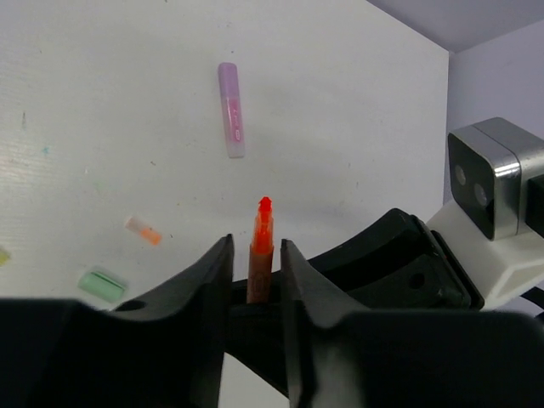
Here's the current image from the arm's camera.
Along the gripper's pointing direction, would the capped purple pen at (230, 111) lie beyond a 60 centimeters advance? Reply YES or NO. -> NO.
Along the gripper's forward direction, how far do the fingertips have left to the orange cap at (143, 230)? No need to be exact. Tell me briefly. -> 14 centimeters or so.
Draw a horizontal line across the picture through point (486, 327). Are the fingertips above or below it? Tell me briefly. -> The fingertips appear above point (486, 327) in the picture.
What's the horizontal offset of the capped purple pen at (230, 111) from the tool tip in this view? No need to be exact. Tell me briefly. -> About 5 centimeters left.
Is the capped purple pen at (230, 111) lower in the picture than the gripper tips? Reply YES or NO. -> NO.
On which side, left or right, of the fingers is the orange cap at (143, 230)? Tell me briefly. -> Left, that's it.
